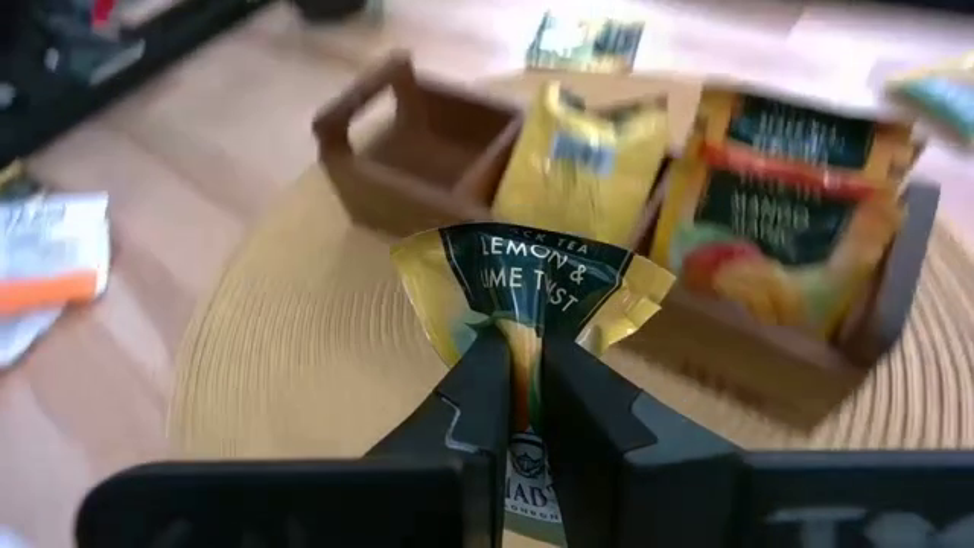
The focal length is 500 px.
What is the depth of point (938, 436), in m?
0.174
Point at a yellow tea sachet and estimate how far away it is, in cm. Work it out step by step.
Pixel: (576, 183)
Endpoints: (515, 146), (655, 176)
Apparent size = sqrt((655 - 515)**2 + (176 - 146)**2) = 143 px
Actual size ~ 5.8 cm
Depth = focal length * actual size / apparent size = 500 * 5.8 / 143 = 20.3 cm
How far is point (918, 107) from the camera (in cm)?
26.8
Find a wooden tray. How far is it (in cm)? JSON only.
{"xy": [390, 195], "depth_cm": 23.8}
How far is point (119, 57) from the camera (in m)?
0.424
